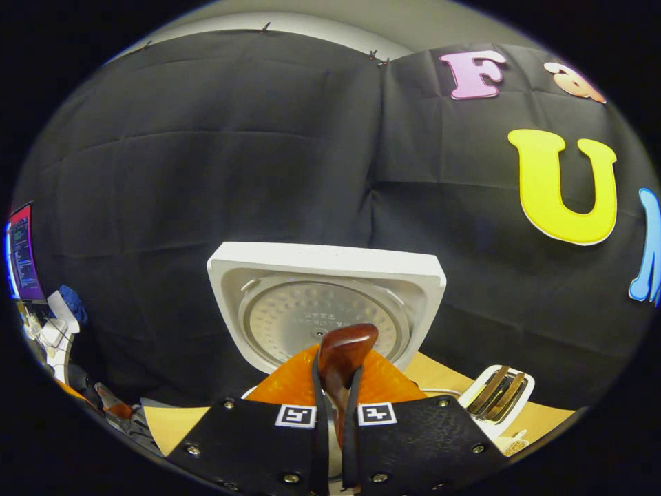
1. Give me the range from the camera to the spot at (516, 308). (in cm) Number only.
38.5
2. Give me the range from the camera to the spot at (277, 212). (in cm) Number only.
72.4
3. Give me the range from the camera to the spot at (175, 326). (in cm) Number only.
55.1
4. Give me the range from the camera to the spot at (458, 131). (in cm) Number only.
44.4
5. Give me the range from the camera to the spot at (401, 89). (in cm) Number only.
51.7
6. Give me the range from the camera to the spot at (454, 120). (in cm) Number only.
44.1
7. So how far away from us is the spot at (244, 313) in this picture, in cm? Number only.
22.7
